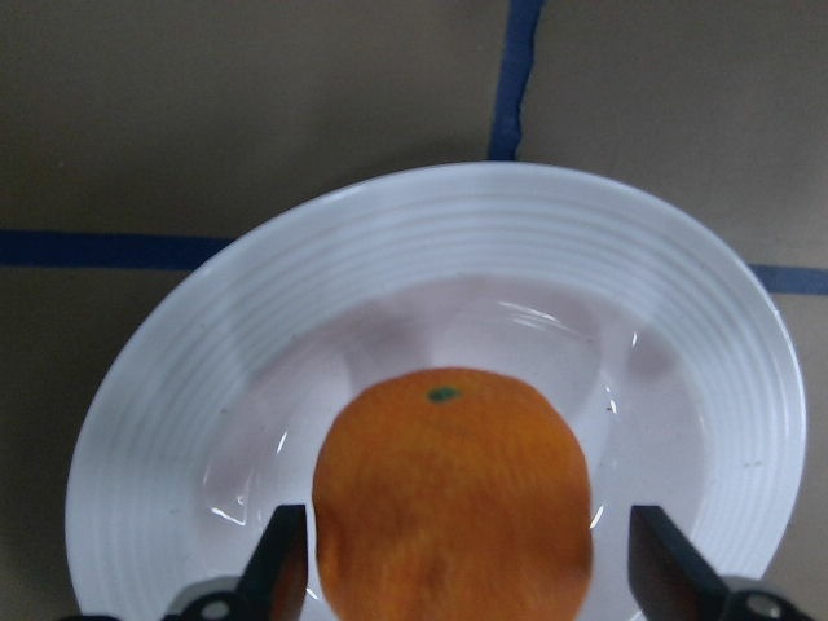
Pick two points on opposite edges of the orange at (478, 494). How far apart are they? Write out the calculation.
True size ≈ 6.8 cm
Edges: (313, 494), (589, 494)
Size in the image = 589 - 313 = 276 px
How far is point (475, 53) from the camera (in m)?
0.163
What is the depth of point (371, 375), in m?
0.176
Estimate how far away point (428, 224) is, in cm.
14.5
